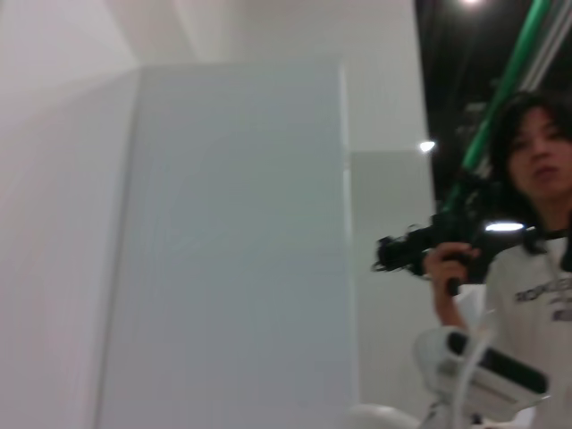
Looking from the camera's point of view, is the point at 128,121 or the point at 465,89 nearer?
the point at 128,121

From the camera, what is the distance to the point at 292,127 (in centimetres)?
89.8

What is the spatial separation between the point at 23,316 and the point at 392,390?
4.108 feet

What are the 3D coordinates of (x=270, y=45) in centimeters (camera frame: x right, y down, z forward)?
(-3.8, -67.3, 213.5)

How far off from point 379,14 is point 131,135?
1.556 m

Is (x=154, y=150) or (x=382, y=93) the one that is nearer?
(x=154, y=150)

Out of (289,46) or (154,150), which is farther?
(289,46)

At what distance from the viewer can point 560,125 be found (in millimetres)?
1004

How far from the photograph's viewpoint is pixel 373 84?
203.7 cm

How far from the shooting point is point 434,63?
13.094 ft

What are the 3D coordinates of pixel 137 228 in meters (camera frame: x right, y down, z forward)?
(-0.223, 0.017, 0.851)

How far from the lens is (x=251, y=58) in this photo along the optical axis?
2116 mm

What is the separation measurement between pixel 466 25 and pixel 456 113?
3.381 ft

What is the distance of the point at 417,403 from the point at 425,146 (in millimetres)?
864

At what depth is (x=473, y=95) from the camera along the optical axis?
4276 millimetres

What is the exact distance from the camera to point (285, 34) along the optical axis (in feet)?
7.060

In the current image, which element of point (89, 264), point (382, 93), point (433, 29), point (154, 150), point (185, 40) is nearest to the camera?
point (89, 264)

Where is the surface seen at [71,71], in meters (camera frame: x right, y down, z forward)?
(-0.276, -0.194, 0.730)

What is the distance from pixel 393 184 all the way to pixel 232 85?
41.40 inches

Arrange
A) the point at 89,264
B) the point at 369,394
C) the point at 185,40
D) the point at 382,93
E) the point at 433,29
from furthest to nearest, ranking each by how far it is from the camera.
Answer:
the point at 433,29
the point at 382,93
the point at 369,394
the point at 185,40
the point at 89,264

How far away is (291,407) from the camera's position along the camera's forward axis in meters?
0.757

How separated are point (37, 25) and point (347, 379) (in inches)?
23.78

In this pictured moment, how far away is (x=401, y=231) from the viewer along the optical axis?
1.809 metres
